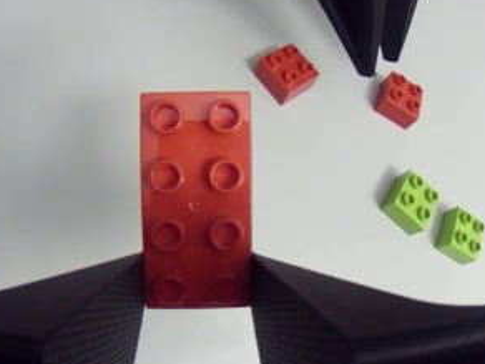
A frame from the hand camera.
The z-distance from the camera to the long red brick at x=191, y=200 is 4 inches.
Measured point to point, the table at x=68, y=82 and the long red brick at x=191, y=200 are 7 inches apart.
